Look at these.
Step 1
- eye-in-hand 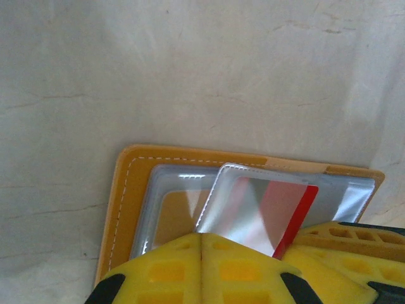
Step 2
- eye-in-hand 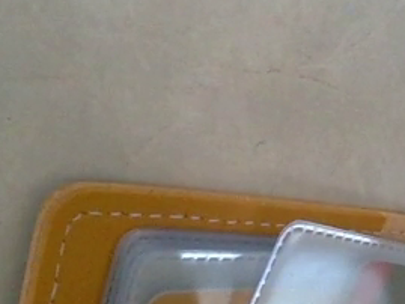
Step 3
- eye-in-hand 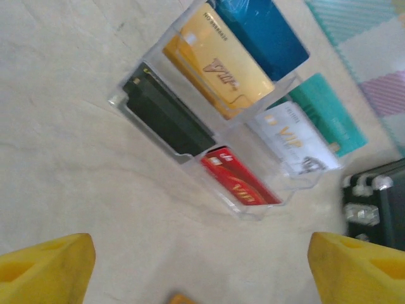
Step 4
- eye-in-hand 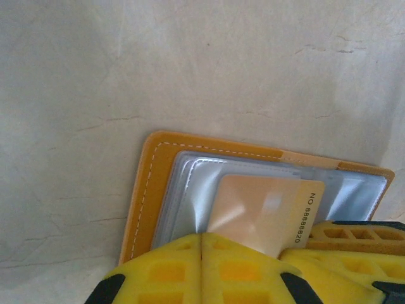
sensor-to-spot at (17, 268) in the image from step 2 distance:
0.076 m.
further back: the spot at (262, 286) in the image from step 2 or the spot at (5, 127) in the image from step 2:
The spot at (262, 286) in the image from step 2.
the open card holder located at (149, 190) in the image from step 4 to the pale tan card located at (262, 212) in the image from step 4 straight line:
0.047 m.
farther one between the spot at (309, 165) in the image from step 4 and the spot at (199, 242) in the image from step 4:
The spot at (309, 165) in the image from step 4.
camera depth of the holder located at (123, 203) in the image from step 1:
0.078 m.
